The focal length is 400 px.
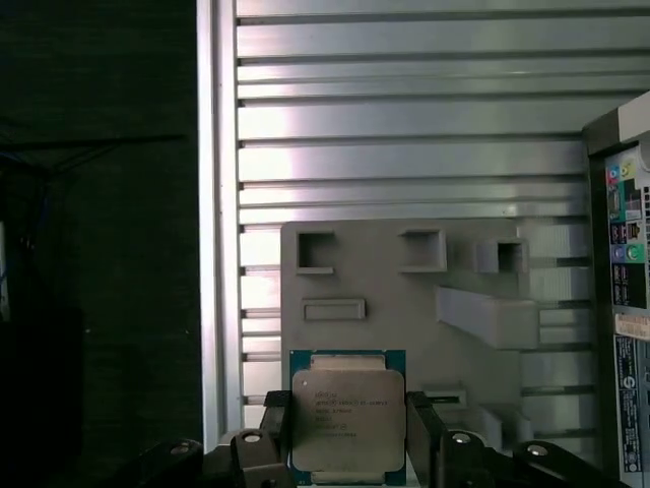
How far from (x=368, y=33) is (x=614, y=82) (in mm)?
241

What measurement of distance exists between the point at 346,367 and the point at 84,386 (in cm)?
130.6

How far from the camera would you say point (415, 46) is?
0.384 metres

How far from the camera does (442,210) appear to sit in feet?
1.241

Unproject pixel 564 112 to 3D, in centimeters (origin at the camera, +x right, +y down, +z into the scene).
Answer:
(23.0, -12.9, 38.0)

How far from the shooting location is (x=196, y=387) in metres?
1.189

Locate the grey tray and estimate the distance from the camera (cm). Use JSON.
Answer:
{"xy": [386, 290], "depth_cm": 36.9}

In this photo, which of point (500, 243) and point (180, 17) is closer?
point (500, 243)

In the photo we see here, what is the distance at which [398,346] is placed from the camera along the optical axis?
0.367 metres

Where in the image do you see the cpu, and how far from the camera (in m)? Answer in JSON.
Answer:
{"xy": [347, 408], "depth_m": 0.150}

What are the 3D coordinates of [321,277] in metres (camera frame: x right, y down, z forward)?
(-0.001, 0.026, 0.370)

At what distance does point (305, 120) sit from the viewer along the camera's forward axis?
38.2 centimetres

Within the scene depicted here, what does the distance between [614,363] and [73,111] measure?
1.457m

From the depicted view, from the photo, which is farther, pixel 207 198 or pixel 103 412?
pixel 103 412

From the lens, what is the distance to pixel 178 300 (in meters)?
1.195

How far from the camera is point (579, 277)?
1.230 feet

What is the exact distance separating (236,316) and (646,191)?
35.9cm

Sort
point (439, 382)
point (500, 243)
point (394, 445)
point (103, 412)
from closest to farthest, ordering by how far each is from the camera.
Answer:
point (394, 445)
point (500, 243)
point (439, 382)
point (103, 412)

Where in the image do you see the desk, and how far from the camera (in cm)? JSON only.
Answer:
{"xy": [406, 113], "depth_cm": 38.1}

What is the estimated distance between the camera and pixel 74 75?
1244mm
